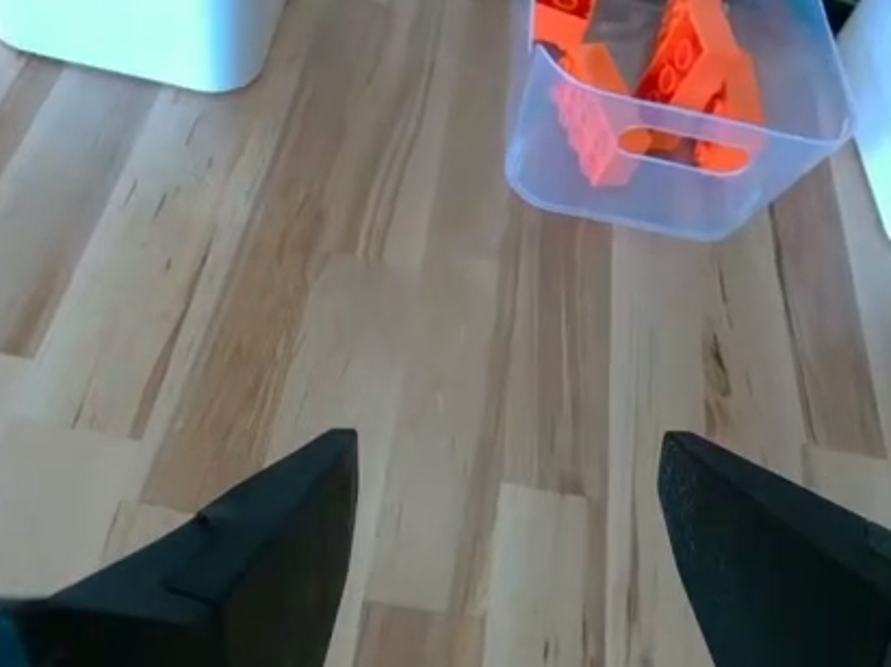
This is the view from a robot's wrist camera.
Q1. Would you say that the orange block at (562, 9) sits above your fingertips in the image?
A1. Yes.

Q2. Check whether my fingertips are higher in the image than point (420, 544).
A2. Yes.

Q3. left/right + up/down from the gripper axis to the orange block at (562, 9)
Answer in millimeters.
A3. It's 44 mm to the right and 96 mm up.

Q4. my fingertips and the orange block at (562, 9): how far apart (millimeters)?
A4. That's about 331 mm.

